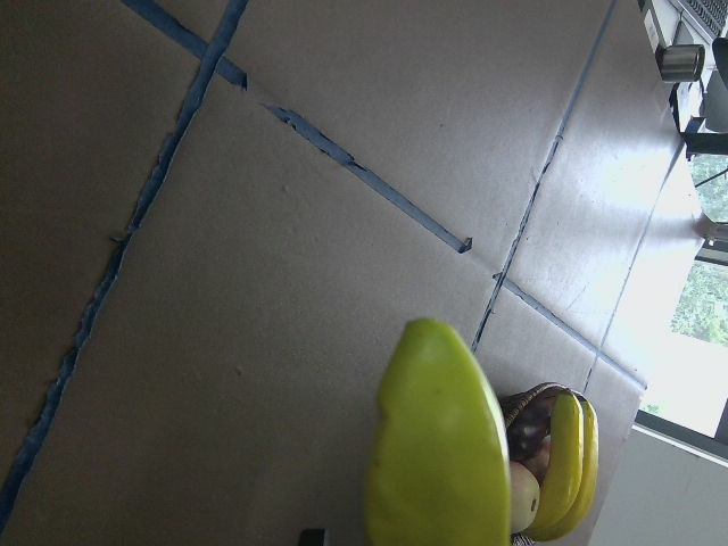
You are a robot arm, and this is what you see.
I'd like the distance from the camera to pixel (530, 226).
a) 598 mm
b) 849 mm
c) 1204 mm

a) 598 mm

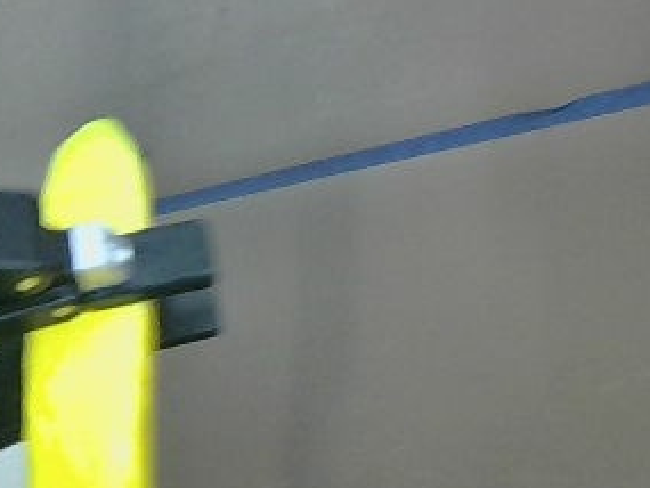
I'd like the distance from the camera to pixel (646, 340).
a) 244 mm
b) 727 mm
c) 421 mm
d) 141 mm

c) 421 mm

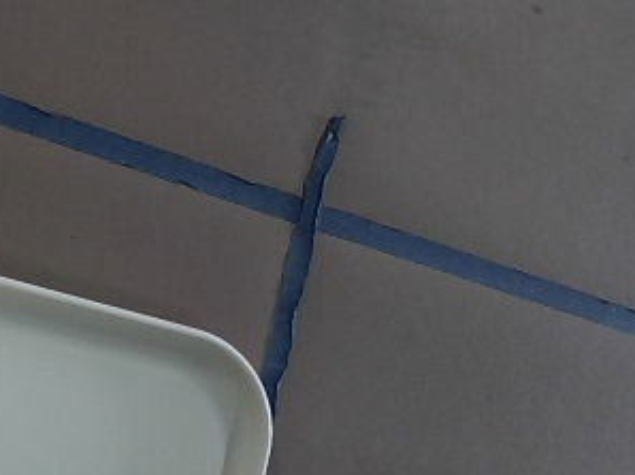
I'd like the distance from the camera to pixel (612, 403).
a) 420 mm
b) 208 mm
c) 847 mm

a) 420 mm

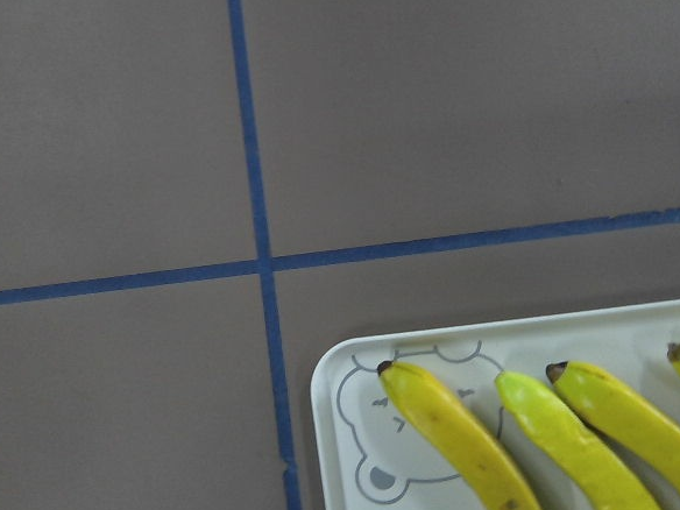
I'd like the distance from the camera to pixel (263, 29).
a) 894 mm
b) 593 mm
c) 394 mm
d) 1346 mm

c) 394 mm

